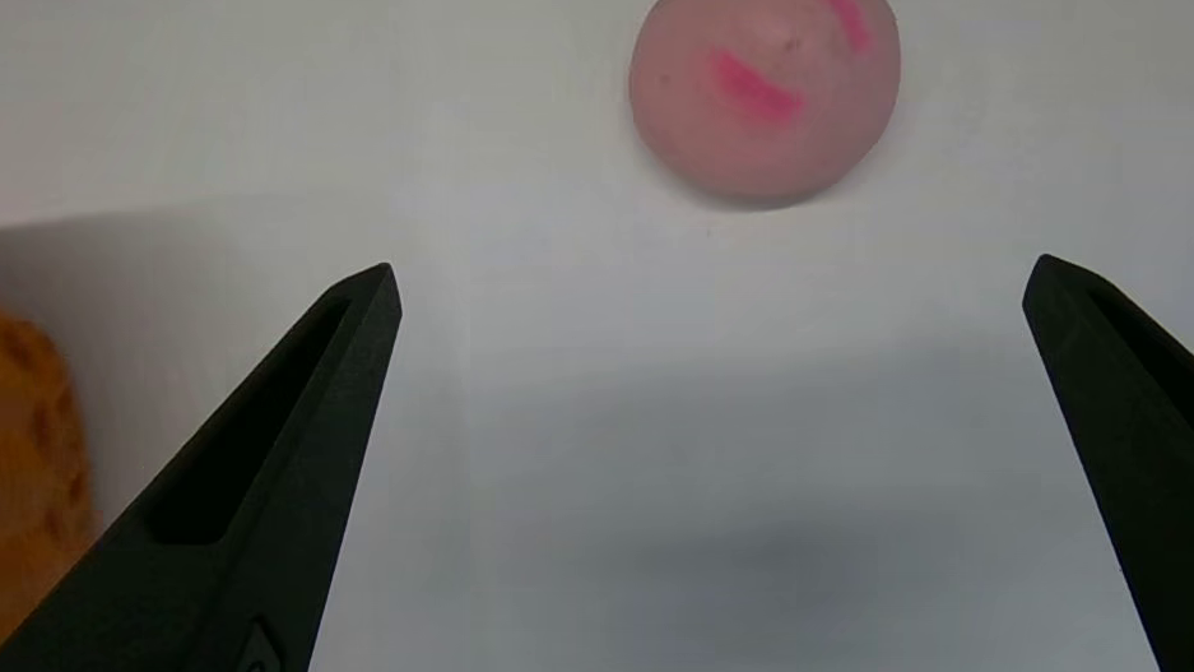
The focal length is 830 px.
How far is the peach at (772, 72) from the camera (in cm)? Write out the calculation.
True span ≈ 6.9 cm
Opposite edges: (650, 151), (886, 0)
Apparent span = √((886 − 650)² + (151 − 0)²) = 280 px
Distance from the camera = focal length × true span / apparent span = 830 × 6.9 / 280 = 20.5 cm
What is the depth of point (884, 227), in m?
0.231
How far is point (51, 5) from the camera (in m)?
0.238
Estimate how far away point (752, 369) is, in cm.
23.1
